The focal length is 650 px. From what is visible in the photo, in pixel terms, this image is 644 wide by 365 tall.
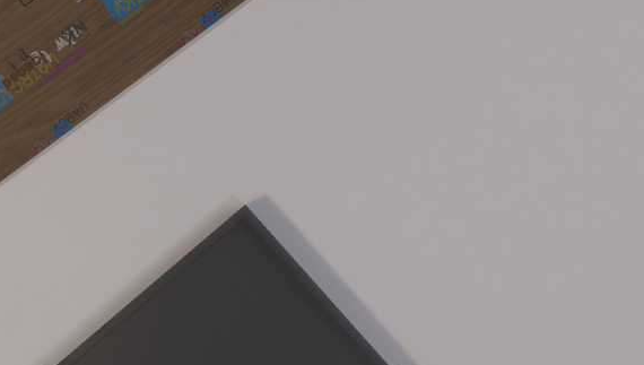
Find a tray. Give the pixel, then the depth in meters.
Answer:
[227, 363], 0.307 meters

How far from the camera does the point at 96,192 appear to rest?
11.43 inches

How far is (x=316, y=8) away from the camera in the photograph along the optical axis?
0.285m

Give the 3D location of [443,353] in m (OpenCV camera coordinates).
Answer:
(0.058, 0.082, 0.319)

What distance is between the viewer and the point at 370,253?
0.307m

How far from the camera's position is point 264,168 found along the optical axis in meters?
0.295

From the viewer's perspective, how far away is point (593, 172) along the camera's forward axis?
1.017ft

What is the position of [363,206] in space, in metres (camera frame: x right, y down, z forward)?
(0.019, 0.011, 0.303)

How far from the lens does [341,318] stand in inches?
11.83

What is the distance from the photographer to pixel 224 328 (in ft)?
0.998

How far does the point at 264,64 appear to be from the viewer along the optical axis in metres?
0.287
